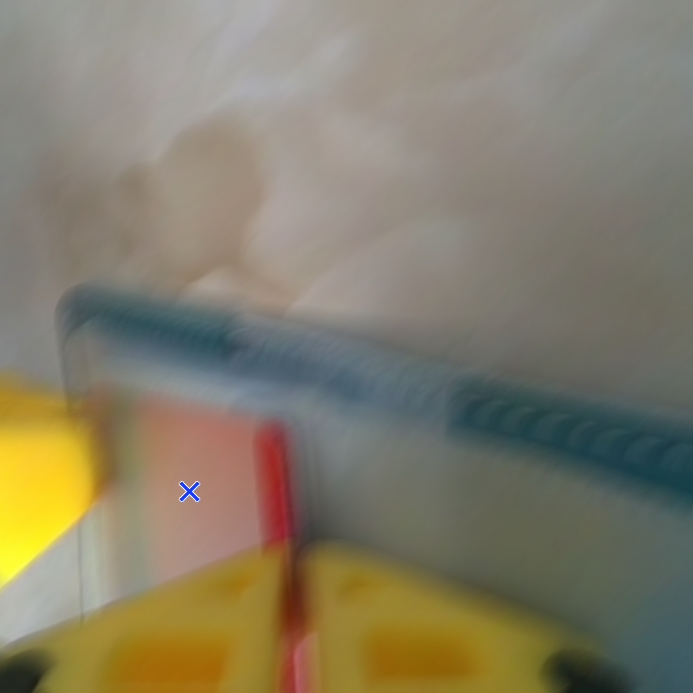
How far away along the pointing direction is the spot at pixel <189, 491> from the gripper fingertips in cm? 2.1 cm
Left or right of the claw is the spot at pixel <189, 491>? left
